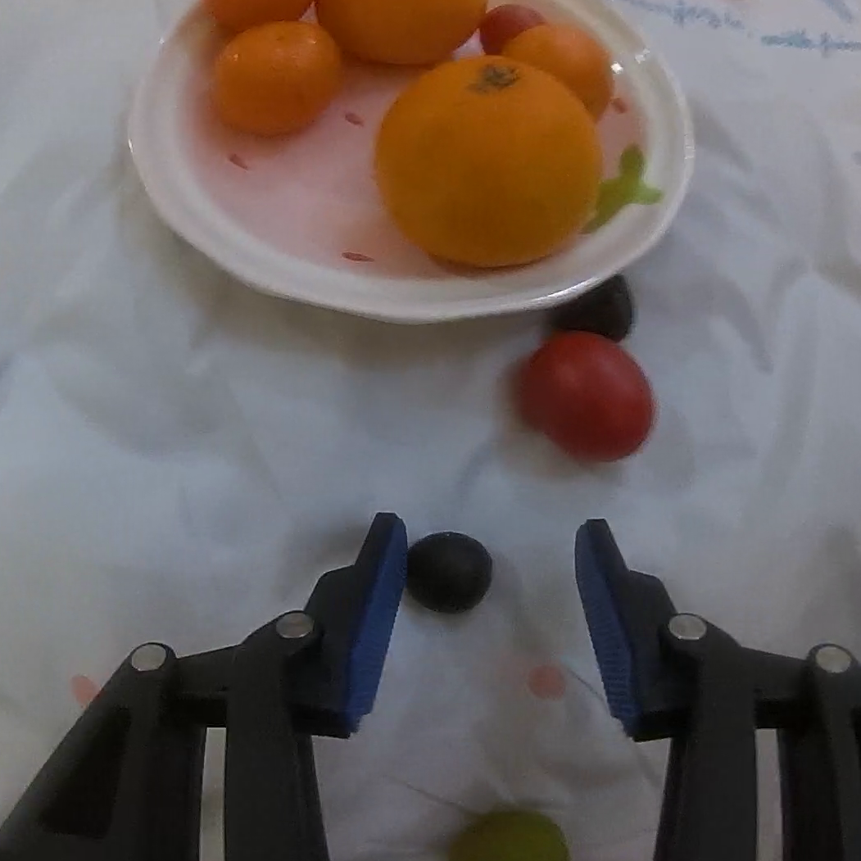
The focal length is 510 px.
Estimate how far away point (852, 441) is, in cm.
15.4
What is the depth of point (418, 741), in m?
0.110
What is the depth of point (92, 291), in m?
0.114
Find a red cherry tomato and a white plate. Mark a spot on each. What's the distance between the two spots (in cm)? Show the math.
Red cherry tomato: pixel (583, 392), depth ≈ 12.8 cm
White plate: pixel (287, 215), depth ≈ 13.7 cm
Gap across the image ≈ 10.1 cm
Depth gap = 13.7 - 12.8 = 0.9 cm
Straight-line distance = sqrt(gap across the image^2 + depth gap^2) = sqrt(10.1^2 + 0.9^2) = 10.1 cm
